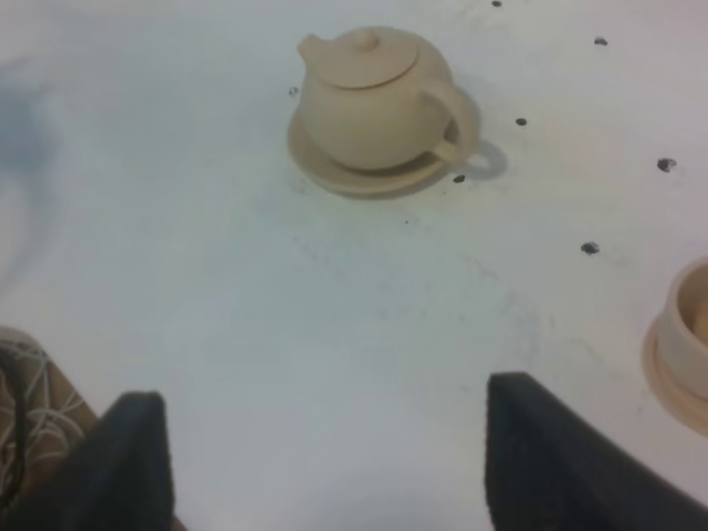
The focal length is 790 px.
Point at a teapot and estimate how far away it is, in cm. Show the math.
Location: (381, 102)
Opposite edges: (299, 105), (458, 91)
Apparent span = √((458 − 299)² + (105 − 91)²) = 160 px
Actual span ≈ 9.2 cm
Distance from the camera = focal length × actual span / apparent span = 790 × 9.2 / 160 = 45.4 cm
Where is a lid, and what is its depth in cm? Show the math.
Location: (365, 56)
Opposite edges: (306, 66), (416, 49)
Apparent span = √((416 − 306)² + (66 − 49)²) = 111 px
Actual span ≈ 6.4 cm
Distance from the camera = focal length × actual span / apparent span = 790 × 6.4 / 111 = 45.5 cm
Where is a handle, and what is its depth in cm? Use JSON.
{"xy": [441, 92], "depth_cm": 41.2}
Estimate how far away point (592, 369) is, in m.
0.371
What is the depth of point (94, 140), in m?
0.555
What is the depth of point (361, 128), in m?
0.431
